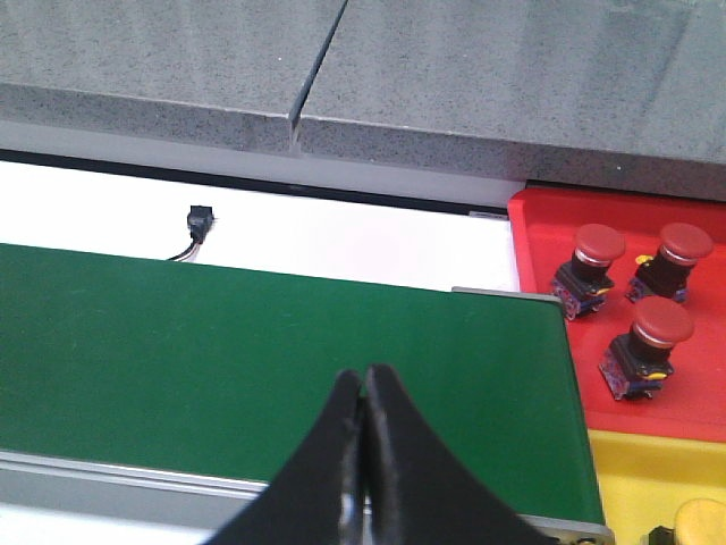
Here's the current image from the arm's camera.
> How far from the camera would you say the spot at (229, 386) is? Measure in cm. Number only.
32.7
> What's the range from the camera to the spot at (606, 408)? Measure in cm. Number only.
40.6
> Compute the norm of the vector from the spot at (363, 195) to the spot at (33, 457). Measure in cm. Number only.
36.9
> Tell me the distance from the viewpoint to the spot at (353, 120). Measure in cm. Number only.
49.7
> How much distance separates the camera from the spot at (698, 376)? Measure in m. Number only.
0.429
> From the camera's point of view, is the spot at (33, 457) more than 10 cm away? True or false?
true
